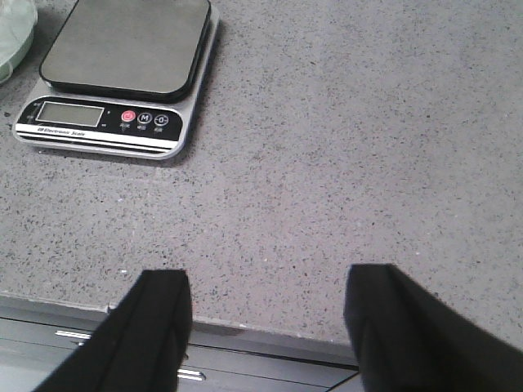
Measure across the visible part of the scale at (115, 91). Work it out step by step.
True size ≈ 14.2 cm
Edge pixels: (41, 64), (201, 82)
Size in pixels = √((201 - 41)² + (82 - 64)²) = 161 px
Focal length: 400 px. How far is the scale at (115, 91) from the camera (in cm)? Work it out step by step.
Distance from the camera = focal length · true size / size in pixels = 400 · 14.2 / 161 = 35.3 cm
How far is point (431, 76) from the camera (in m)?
0.414
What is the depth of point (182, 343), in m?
0.100
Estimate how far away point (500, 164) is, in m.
0.357
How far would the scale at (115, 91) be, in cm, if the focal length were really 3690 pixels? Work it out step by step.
Distance from the camera = focal length · true size / size in pixels = 3690 · 14.2 / 161 = 325.5 cm
